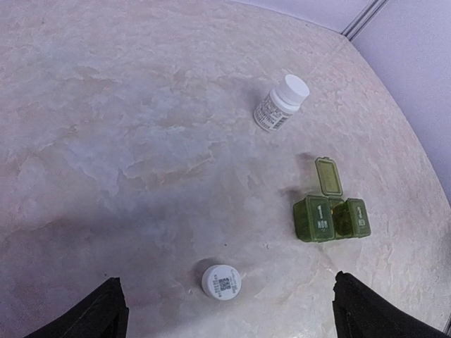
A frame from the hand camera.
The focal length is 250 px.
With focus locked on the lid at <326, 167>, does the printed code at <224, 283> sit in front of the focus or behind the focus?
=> In front of the focus.
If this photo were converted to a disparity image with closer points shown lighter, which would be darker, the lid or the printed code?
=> The lid.
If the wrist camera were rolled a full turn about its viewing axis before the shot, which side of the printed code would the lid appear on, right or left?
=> Right.
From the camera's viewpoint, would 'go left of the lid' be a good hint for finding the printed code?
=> Yes.
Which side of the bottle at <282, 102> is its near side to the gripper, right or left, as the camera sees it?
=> Left.
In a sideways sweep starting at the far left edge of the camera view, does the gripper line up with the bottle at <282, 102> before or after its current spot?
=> After.
